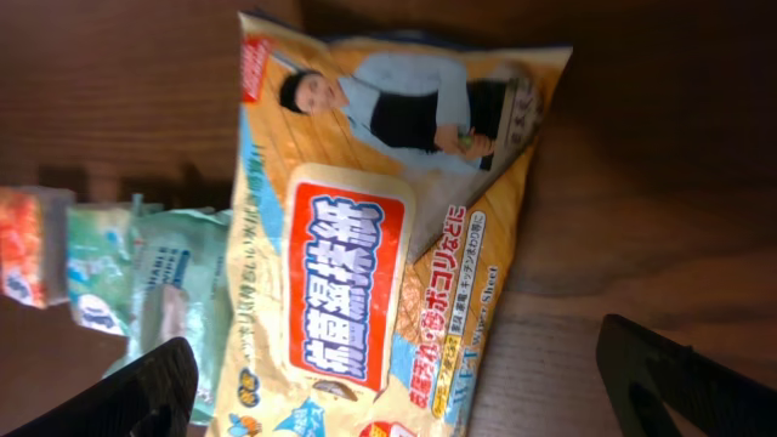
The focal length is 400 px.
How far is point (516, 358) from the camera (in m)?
0.170
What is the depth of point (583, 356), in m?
0.159
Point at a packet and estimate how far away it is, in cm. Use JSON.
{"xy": [390, 125], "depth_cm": 14.1}
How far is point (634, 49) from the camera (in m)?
0.144
